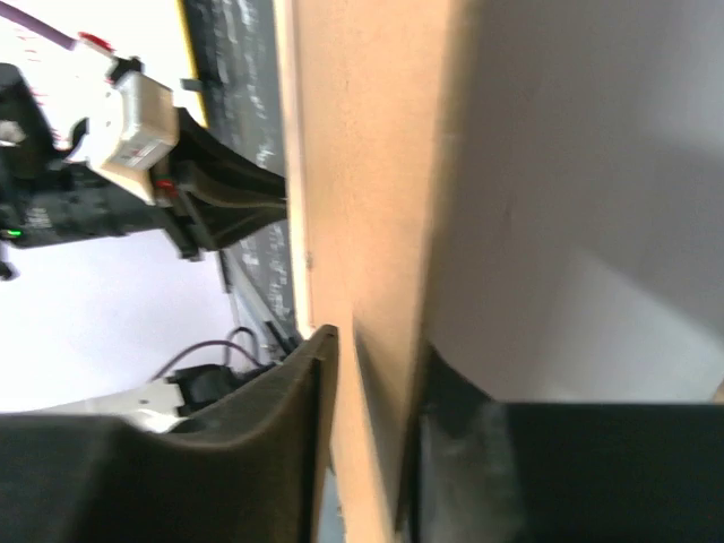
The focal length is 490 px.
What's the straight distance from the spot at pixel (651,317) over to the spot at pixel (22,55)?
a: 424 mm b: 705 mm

b

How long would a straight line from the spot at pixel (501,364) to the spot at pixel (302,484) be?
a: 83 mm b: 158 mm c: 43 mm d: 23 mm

b

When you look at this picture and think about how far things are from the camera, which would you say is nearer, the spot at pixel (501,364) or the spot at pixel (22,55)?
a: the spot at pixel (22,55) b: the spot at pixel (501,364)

b

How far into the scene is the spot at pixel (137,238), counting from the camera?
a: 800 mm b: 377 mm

a

